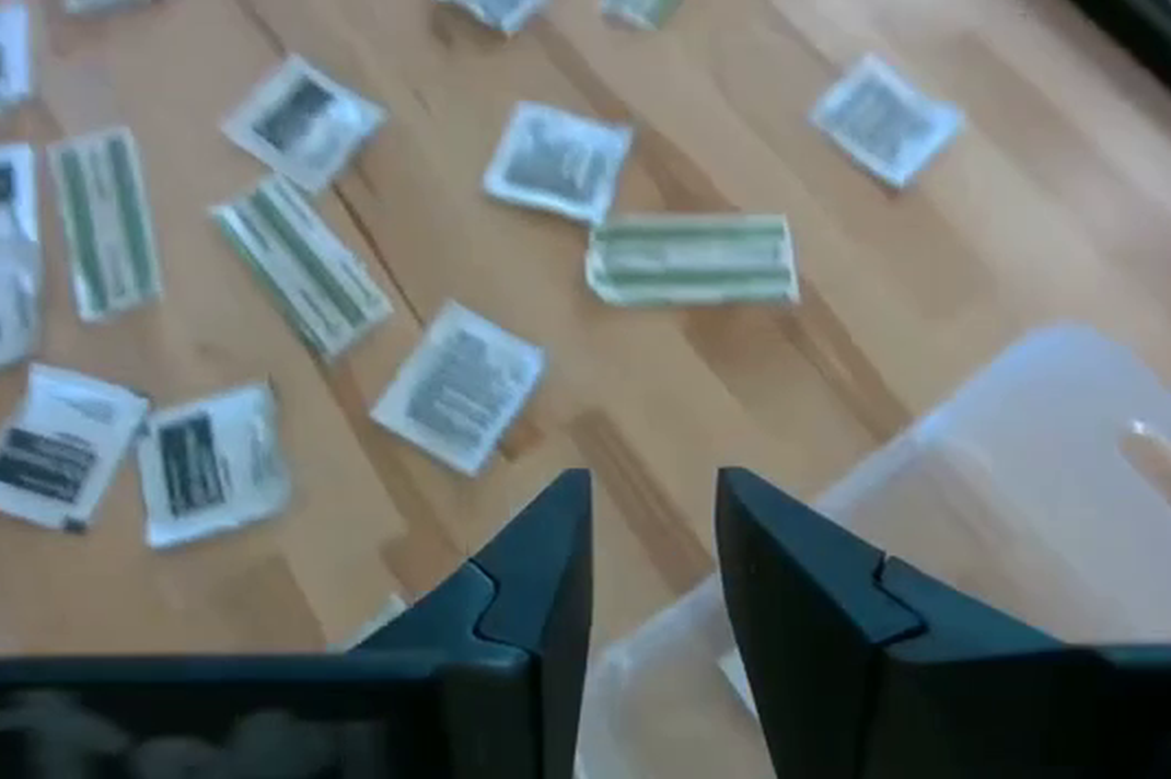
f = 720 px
After a left-right flip of the image, is the green strip seen at (117, 147) to the left or right of the square white packet seen at (559, 156)?
=> Right.
If the square white packet seen at (559, 156) and the green strip seen at (117, 147) traded places, would the green strip seen at (117, 147) then be on the right or left of the square white packet seen at (559, 156) in the photo?
=> Right.
